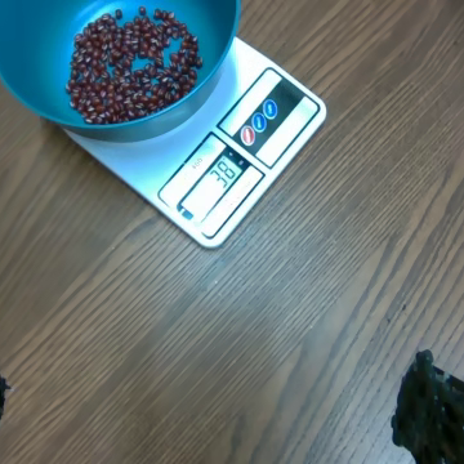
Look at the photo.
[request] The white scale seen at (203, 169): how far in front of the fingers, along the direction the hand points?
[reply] Something like 0.245 m.
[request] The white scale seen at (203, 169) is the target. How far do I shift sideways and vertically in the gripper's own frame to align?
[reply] It's 0.003 m to the left and 0.027 m down.
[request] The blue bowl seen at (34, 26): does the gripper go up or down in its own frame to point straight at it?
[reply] For pointing at the blue bowl seen at (34, 26), the required vertical shift in the gripper's frame is up.
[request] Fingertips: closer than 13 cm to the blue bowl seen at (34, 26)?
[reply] No
